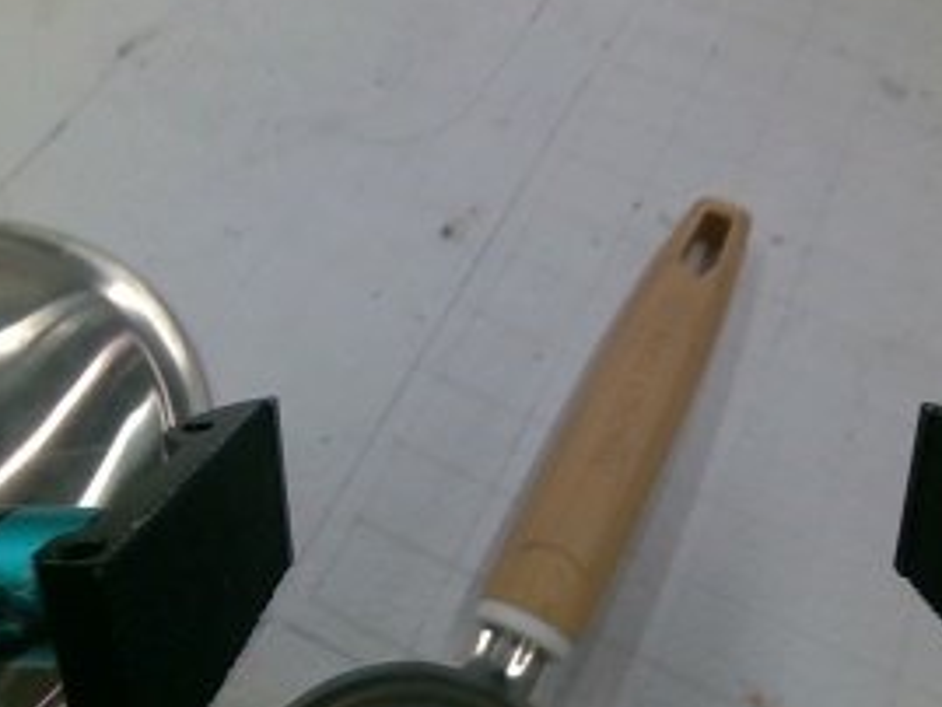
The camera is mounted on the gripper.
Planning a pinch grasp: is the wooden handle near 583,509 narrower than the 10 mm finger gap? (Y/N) N
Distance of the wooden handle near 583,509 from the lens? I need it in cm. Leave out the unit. 15.1
